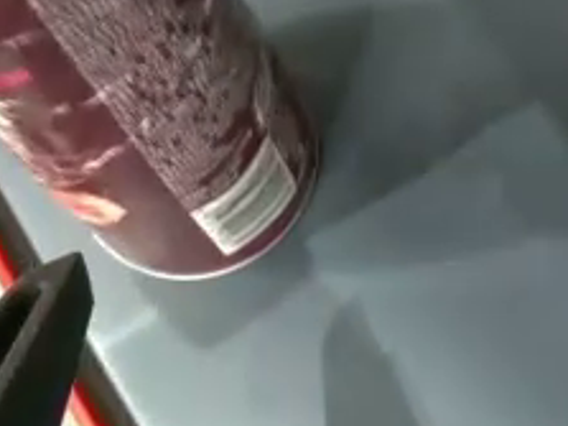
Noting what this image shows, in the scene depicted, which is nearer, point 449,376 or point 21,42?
point 21,42

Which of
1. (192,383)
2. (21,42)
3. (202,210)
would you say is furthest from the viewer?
(192,383)

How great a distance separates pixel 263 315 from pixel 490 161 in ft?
0.26

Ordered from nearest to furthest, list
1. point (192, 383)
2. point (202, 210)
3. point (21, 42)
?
point (21, 42), point (202, 210), point (192, 383)

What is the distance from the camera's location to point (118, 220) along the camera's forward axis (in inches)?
7.87

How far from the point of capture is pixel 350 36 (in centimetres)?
26.0

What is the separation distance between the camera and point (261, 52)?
194 mm

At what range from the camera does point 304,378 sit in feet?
0.74

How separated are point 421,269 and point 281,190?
45mm

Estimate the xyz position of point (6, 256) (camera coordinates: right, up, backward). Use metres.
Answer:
(-0.080, -0.013, -0.249)

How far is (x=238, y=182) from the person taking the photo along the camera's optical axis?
0.665 ft

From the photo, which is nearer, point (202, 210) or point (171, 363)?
point (202, 210)

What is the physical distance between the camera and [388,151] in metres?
0.24

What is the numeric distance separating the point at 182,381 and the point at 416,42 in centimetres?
12.2

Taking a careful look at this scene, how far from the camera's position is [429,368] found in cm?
21.9

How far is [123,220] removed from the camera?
7.86 inches

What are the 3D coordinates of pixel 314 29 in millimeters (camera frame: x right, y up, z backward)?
(10, 56, -263)

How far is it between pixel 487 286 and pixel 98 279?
11.2 cm

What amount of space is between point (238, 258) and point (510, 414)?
8.6cm

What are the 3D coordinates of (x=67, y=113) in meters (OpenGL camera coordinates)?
(-0.038, 0.017, -0.152)

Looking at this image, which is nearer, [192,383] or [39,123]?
[39,123]

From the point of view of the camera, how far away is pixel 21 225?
253 millimetres

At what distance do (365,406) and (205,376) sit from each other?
46mm
